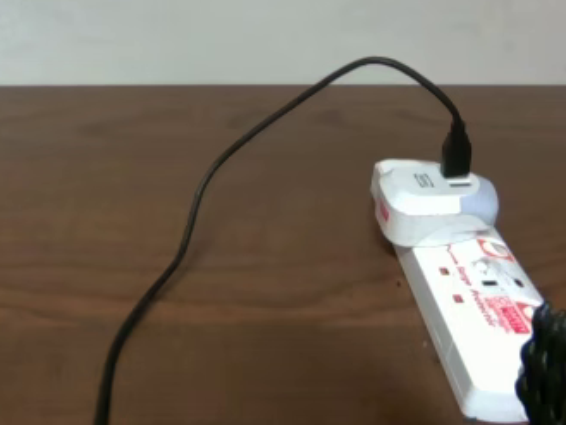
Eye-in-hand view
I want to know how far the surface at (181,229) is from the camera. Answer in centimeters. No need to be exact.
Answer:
40 centimeters, roughly.
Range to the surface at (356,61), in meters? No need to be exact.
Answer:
Approximately 0.59 meters.
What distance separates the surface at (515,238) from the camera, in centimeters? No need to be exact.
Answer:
41 centimeters from the camera.
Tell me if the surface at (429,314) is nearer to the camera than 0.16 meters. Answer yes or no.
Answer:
no
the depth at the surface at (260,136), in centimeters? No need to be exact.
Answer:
51 centimeters from the camera.
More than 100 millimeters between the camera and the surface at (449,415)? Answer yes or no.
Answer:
yes
